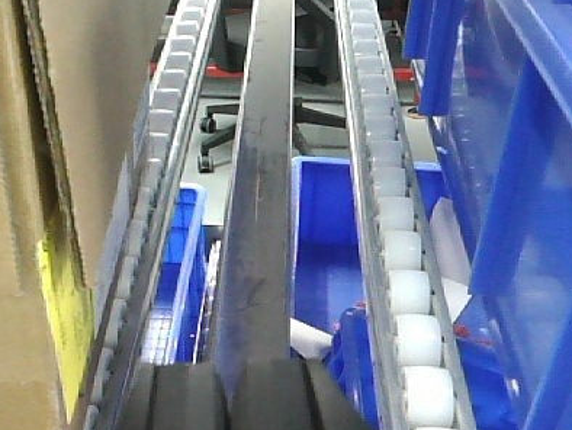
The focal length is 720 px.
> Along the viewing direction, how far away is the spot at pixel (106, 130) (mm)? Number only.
317
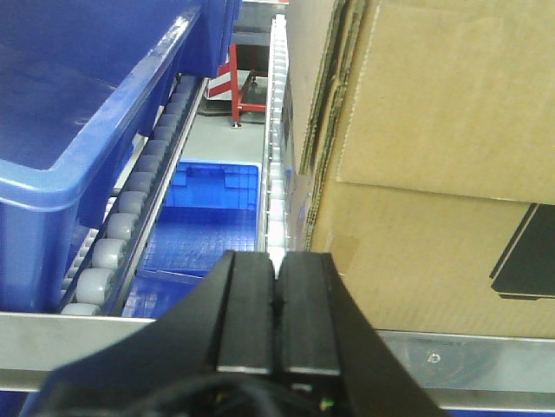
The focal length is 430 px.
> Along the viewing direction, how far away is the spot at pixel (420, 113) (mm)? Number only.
204
